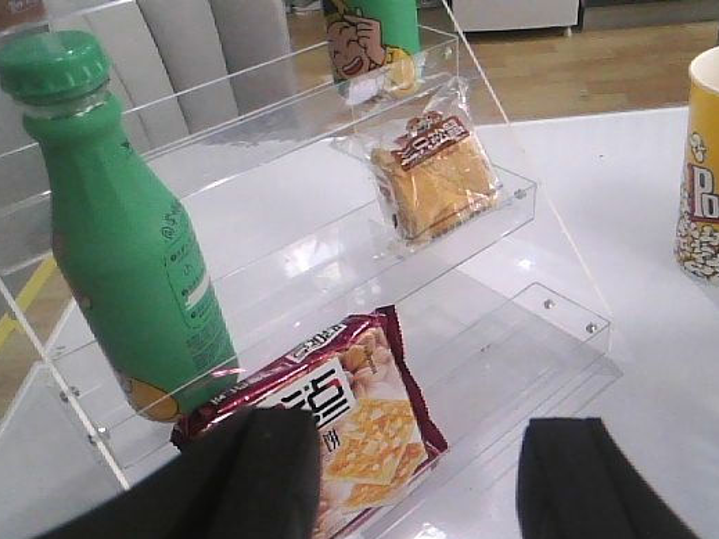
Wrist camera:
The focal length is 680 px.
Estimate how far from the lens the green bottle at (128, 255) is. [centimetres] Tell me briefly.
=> From where the picture was taken, the green bottle at (128, 255) is about 32.2 centimetres away.
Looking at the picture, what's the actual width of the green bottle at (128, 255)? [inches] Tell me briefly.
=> For the green bottle at (128, 255), the width is 2.4 inches.
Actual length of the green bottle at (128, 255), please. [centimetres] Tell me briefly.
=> At its longest, the green bottle at (128, 255) measures roughly 19.6 centimetres.
